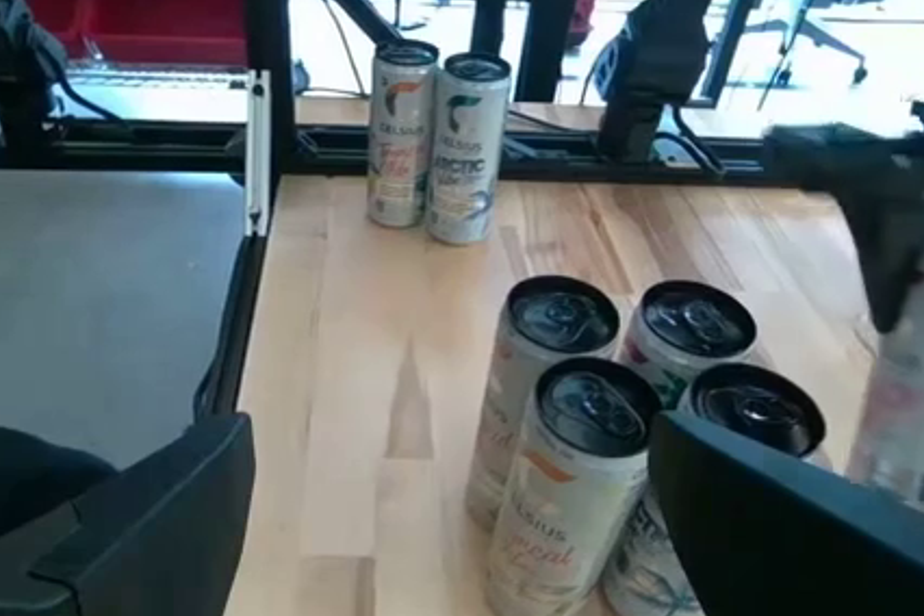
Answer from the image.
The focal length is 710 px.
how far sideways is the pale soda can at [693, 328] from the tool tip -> 5.1 inches right.
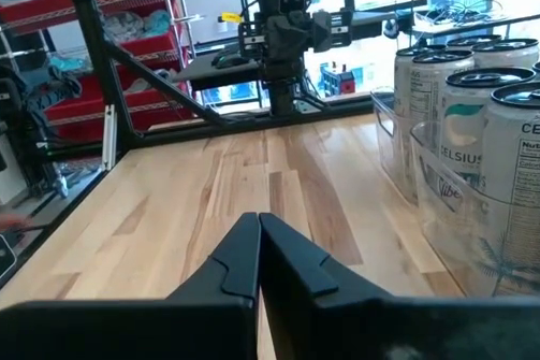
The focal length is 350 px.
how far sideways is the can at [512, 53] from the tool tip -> 10.1 inches right.
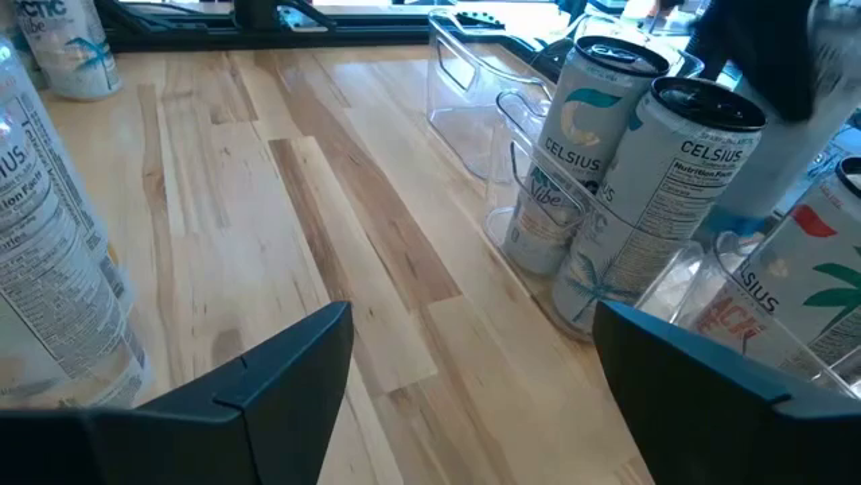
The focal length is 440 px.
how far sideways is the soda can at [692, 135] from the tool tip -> 4.1 inches right.
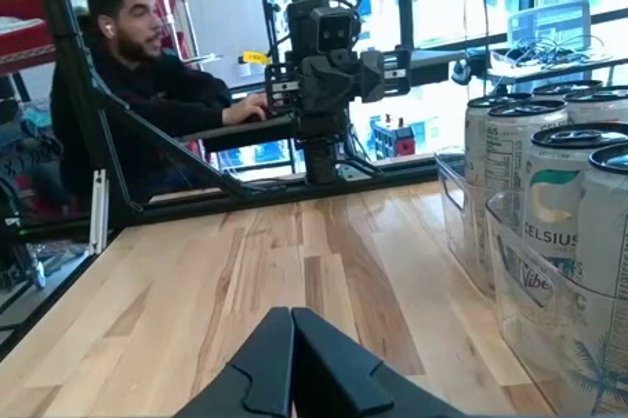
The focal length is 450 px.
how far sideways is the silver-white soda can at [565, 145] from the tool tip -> 6.7 inches right.
